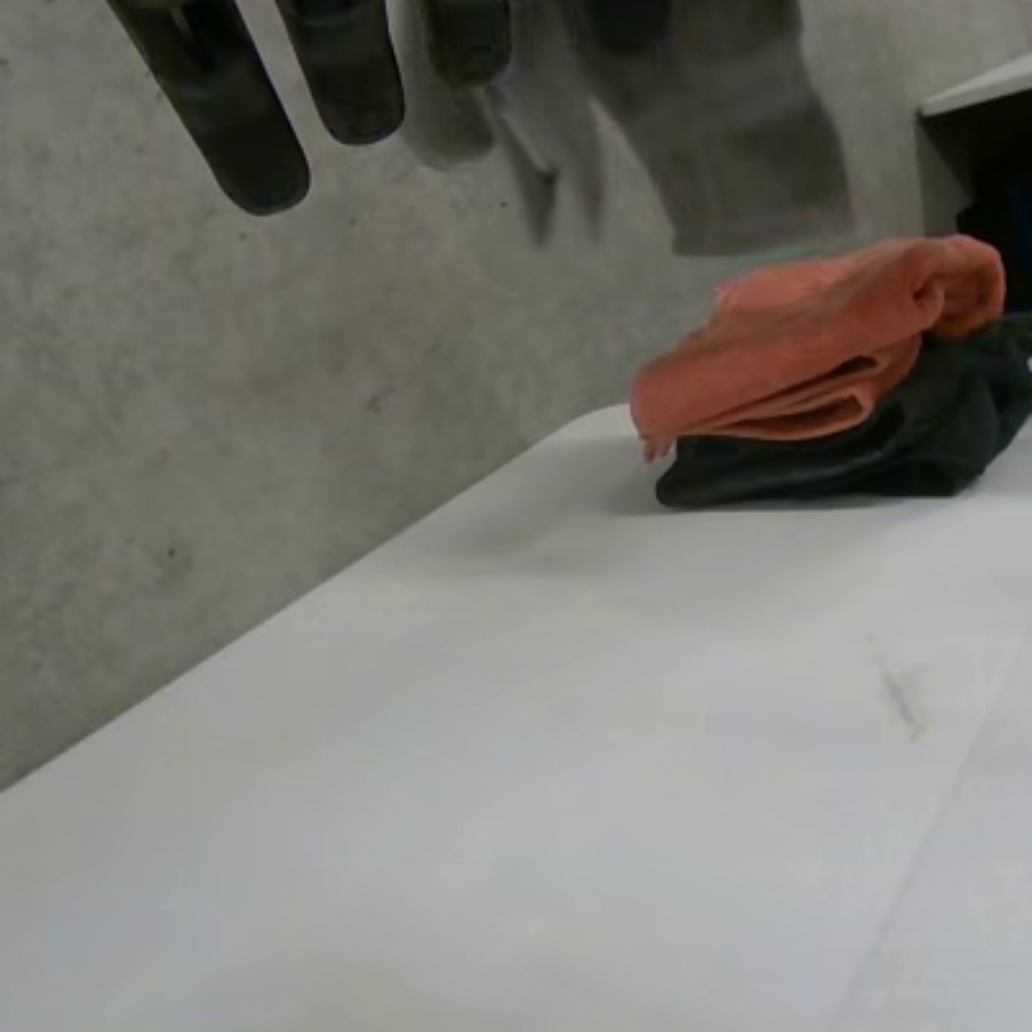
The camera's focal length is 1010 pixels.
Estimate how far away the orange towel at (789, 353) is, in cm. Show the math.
Actual size ~ 22.4 cm
Edges: (635, 388), (1002, 306)
Size in pixels = sqrt((1002 - 635)**2 + (388 - 306)**2) = 376 px
Distance = focal length * actual size / size in pixels = 1010 * 22.4 / 376 = 60.2 cm
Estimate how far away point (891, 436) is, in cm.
55.8
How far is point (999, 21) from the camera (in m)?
2.074
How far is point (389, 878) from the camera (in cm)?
39.7
